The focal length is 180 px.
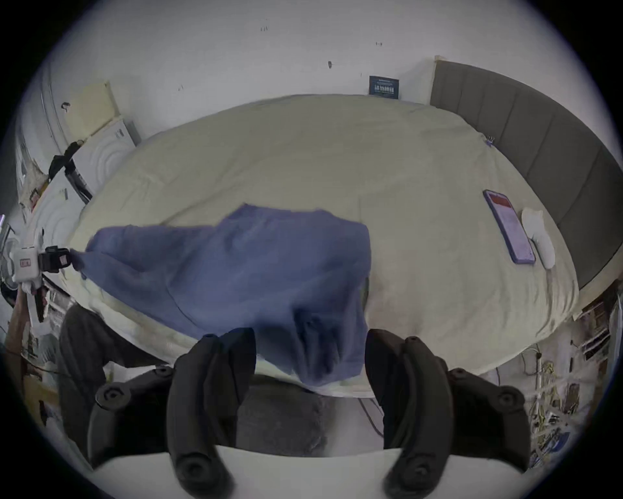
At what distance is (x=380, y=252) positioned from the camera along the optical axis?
0.21m

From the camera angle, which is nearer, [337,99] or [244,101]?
[337,99]

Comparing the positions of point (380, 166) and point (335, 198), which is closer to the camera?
point (335, 198)

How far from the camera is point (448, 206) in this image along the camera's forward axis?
0.24 metres

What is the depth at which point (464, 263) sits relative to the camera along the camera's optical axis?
188 millimetres

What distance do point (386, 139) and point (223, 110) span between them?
3.534 feet

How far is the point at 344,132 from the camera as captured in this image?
0.38m

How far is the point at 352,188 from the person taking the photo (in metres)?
0.27

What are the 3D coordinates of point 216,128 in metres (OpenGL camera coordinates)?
(-0.359, 0.456, -0.537)

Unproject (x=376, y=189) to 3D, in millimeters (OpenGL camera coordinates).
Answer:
(99, 93, -262)

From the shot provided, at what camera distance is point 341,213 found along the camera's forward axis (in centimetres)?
24.1

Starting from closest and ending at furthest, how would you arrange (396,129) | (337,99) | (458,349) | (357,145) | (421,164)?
1. (458,349)
2. (421,164)
3. (357,145)
4. (396,129)
5. (337,99)

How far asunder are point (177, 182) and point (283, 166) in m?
0.26

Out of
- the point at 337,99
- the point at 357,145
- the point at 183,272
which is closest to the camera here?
the point at 183,272

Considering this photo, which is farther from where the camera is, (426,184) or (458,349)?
(426,184)

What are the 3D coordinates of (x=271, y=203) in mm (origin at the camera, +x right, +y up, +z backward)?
(-58, 68, -260)

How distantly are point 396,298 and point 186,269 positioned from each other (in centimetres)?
25.8

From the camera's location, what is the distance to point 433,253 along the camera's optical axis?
20.1cm

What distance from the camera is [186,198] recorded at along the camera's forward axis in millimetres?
295

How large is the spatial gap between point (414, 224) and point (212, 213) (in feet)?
0.98

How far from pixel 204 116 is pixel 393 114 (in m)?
1.12

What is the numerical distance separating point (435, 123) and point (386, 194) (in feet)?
1.51

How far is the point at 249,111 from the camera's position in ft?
2.11
